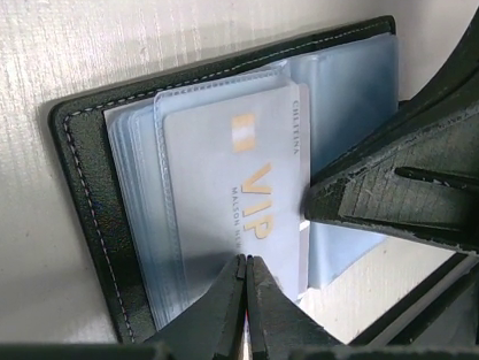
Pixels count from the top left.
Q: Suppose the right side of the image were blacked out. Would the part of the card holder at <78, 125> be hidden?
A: no
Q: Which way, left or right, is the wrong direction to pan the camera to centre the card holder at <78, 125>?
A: right
